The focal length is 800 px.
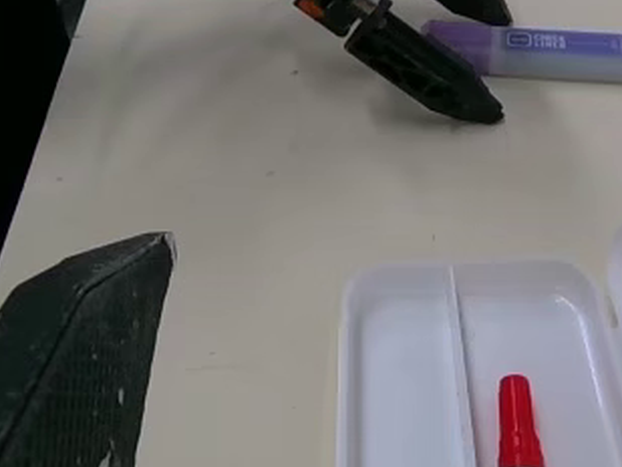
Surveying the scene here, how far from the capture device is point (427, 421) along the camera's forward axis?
0.254 metres

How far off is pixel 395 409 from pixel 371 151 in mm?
123

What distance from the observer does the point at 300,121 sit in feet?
1.173

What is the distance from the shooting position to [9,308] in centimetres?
7.7

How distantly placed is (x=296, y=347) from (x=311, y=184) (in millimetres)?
79

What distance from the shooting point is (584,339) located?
26.6 centimetres

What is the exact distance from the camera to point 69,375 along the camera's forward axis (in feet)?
0.240

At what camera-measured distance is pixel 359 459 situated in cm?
24.8

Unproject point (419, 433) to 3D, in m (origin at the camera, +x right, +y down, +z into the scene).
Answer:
(0.034, 0.062, 0.252)

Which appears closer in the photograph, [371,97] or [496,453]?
[496,453]

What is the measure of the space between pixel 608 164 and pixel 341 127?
11.6 centimetres

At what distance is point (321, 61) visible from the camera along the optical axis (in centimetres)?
38.6

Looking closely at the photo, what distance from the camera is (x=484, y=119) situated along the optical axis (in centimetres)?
34.4

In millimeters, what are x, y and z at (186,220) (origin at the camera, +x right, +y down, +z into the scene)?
(-49, -5, 323)

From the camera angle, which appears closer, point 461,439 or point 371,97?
point 461,439

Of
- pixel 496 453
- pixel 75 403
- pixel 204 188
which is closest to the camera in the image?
pixel 75 403

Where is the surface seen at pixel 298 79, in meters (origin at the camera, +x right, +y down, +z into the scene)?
(-0.006, -0.074, 0.377)

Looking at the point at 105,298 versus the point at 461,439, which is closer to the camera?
the point at 105,298

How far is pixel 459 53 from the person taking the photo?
0.367 meters

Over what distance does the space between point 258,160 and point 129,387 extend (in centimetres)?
25.8

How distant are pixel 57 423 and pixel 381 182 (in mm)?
264

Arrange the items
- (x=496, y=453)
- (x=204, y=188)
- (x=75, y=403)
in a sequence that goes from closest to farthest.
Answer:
1. (x=75, y=403)
2. (x=496, y=453)
3. (x=204, y=188)

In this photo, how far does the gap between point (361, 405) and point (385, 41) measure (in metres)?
0.150
